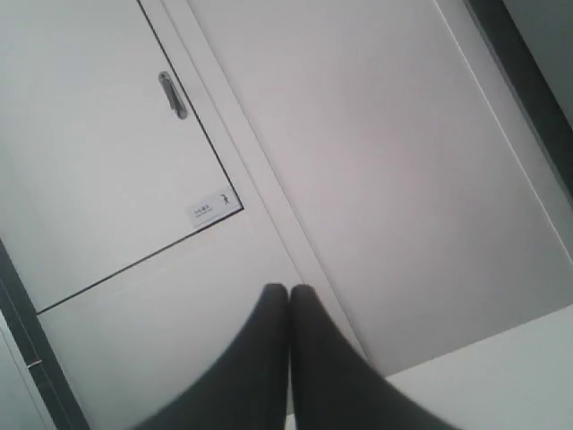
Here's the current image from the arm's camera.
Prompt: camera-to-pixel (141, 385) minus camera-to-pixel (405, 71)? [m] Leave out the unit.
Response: 0.16

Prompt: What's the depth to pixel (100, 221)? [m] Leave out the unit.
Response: 1.24

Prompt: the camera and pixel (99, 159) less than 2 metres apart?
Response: Yep

